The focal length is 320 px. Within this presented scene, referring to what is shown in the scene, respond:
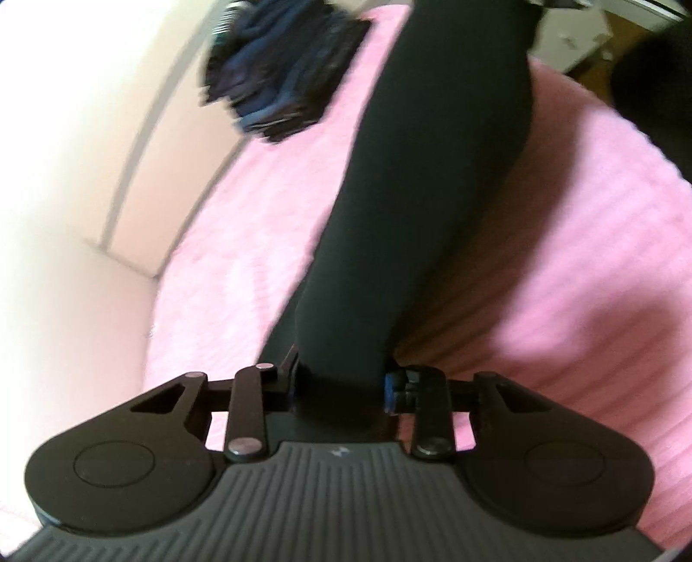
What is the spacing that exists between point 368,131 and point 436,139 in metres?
0.03

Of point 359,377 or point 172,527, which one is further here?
point 359,377

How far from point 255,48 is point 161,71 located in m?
0.50

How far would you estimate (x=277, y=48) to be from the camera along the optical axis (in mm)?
509

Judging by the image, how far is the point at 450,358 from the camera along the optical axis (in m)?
0.21

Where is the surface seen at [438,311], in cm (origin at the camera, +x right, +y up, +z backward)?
(6.8, -2.1, -22.4)

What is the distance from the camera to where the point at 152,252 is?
3.987 ft

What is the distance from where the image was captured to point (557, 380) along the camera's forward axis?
148 mm

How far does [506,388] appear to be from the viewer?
83 mm

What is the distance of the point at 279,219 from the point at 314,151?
134 millimetres

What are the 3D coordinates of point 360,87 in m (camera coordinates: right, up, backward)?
(0.030, 0.331, -0.480)

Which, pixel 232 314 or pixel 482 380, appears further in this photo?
pixel 232 314

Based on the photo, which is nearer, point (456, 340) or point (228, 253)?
point (456, 340)

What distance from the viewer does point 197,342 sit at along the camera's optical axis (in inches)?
24.47

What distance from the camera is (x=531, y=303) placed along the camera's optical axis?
0.581ft

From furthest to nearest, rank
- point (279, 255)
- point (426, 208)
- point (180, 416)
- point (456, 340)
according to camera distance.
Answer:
point (279, 255) → point (456, 340) → point (426, 208) → point (180, 416)

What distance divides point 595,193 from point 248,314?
17.95 inches

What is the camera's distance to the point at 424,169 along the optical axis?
0.12 meters

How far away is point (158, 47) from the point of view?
2.175 ft

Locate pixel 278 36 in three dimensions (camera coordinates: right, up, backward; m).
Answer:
(-0.131, 0.495, -0.502)

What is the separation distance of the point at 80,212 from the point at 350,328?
145.0 cm

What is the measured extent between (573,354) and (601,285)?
0.145 ft

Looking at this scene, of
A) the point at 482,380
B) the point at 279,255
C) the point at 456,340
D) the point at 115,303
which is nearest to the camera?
the point at 482,380
